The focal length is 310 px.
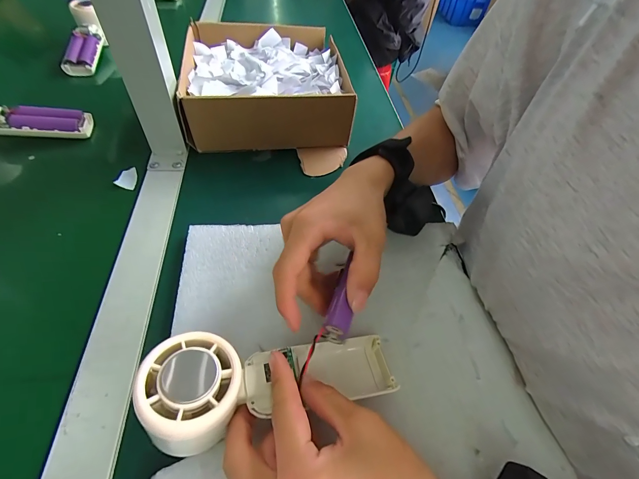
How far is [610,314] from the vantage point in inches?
6.62

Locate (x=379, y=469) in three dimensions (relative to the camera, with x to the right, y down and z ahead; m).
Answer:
(0.028, 0.108, 0.145)

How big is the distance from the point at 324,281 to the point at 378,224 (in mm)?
72

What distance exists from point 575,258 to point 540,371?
91 mm

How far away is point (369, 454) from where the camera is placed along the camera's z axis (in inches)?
5.91

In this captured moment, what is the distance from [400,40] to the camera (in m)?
1.18

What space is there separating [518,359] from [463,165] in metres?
0.21

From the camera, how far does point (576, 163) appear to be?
18.5cm

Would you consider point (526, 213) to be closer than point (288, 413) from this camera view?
No

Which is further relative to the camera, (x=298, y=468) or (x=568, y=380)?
(x=568, y=380)

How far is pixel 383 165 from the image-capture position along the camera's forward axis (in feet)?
0.89

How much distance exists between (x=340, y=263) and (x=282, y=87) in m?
0.24

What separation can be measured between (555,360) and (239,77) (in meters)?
0.44

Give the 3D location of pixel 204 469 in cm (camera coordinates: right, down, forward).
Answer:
(-7.1, 14.3, 19.1)

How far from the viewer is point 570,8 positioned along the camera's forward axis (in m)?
0.21

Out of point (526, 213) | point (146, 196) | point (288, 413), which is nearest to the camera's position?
point (288, 413)

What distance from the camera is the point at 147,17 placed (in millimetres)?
277

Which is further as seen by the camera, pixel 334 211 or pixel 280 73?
pixel 280 73

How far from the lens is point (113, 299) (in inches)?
10.28

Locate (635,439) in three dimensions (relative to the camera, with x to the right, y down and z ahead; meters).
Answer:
(0.170, 0.108, 0.165)

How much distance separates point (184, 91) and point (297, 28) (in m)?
0.23

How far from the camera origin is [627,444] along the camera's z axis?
0.17 metres

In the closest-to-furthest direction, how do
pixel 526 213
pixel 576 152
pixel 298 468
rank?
pixel 298 468, pixel 576 152, pixel 526 213
